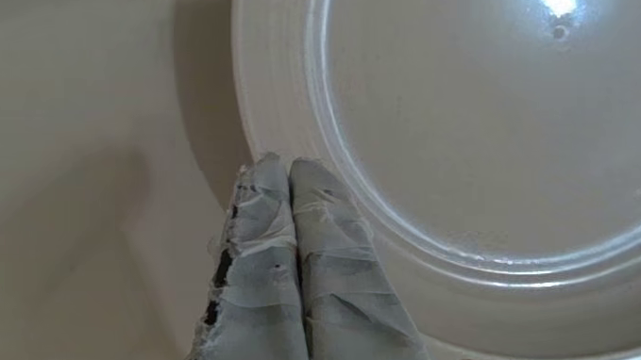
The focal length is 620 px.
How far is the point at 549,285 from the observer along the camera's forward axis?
0.211 metres

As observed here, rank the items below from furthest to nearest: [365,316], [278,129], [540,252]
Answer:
[540,252] > [278,129] > [365,316]

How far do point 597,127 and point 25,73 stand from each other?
17.9 cm

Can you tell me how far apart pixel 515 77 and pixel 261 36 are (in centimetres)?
8.1

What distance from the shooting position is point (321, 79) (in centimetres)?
18.6

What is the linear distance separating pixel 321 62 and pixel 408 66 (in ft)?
0.088

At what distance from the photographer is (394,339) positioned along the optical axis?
0.310 feet

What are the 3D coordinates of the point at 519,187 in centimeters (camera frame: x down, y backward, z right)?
(0.3, -20.8, 6.3)

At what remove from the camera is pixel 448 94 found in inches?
7.76

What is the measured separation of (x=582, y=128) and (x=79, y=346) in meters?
0.180

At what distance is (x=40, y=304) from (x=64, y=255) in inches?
0.77

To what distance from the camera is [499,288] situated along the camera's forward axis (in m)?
0.208

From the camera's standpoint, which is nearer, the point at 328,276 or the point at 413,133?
the point at 328,276

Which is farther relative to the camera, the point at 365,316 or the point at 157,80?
the point at 157,80

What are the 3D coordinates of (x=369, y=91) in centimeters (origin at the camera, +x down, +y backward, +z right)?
(-2.6, -19.2, 1.4)

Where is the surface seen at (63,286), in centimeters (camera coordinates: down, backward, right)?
(3.5, -19.2, -8.5)

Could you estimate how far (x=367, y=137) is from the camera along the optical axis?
7.62 inches

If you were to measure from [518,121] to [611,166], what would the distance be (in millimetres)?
35

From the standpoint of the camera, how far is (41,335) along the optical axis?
0.194 meters

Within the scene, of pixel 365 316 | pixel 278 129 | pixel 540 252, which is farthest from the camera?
pixel 540 252

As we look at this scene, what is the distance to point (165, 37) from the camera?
183 mm

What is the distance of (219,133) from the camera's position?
0.192 metres
